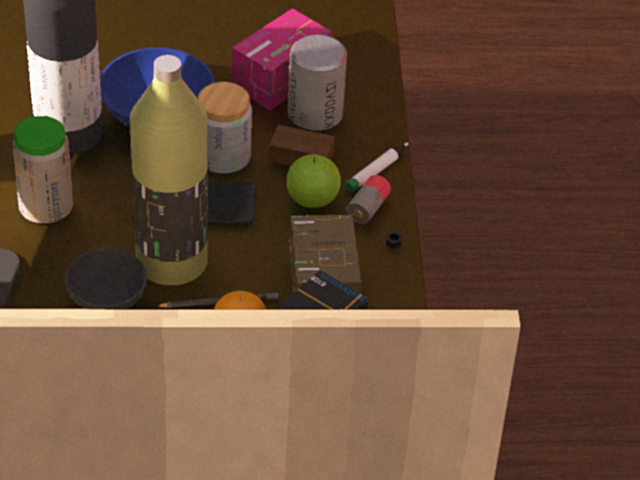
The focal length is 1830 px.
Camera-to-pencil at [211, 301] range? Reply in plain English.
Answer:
Looks like 2.21 m.
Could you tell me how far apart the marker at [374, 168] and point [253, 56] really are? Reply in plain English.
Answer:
Close to 0.23 m.
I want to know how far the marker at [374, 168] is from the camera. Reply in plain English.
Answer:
About 2.38 m from the camera.
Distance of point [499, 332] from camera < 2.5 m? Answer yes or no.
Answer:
Yes.
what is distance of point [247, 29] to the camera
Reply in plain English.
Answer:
Maybe 2.60 m.
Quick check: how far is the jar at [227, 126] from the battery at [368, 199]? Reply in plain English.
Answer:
My estimate is 0.20 m.
